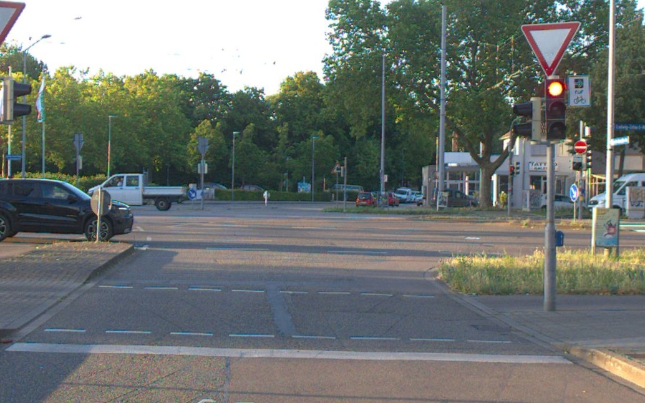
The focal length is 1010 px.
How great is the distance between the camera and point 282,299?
14.9 meters

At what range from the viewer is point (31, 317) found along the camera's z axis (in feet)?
39.0

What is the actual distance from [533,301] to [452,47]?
52.2m

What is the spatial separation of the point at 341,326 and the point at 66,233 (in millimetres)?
14744

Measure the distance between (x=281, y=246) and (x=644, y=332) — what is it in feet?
50.1

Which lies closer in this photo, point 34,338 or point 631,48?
point 34,338

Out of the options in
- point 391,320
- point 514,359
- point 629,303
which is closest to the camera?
point 514,359

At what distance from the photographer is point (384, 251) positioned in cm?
2572

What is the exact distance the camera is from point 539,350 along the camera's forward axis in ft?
35.6

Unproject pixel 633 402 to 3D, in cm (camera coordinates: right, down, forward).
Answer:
(243, 150, 800)

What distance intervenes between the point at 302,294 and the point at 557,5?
57.4 m

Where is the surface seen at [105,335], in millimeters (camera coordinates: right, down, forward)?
(-2334, 1382, 10790)

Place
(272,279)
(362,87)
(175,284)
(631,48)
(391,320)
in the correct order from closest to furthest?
(391,320)
(175,284)
(272,279)
(631,48)
(362,87)

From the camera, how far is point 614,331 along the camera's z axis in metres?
12.0

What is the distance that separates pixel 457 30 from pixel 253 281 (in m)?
49.6

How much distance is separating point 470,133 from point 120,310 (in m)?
54.2

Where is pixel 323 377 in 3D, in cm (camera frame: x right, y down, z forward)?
(1, 147, 885)

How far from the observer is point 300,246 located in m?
26.4

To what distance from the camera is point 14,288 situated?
14.8 meters

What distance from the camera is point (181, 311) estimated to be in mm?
13078

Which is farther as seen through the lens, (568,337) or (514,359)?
(568,337)

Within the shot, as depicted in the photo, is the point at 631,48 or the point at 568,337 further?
the point at 631,48

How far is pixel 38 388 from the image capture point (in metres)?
7.86
